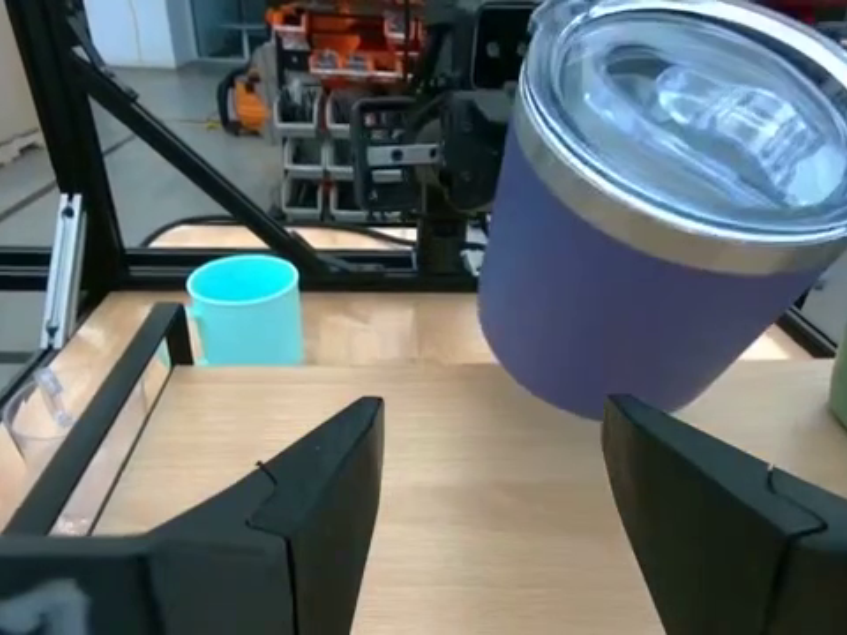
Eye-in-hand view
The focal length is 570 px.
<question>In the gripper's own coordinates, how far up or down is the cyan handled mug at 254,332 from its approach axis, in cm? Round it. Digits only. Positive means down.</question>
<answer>11</answer>
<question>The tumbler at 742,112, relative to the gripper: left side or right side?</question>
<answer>right</answer>
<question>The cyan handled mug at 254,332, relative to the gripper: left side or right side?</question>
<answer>left</answer>
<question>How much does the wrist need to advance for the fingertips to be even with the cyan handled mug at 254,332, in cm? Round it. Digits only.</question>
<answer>31</answer>
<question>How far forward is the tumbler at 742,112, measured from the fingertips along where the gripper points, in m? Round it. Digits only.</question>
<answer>0.08</answer>
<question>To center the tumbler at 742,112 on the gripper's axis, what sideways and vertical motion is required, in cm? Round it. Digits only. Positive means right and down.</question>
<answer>[8, -5]</answer>
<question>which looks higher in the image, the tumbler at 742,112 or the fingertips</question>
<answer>the tumbler at 742,112</answer>
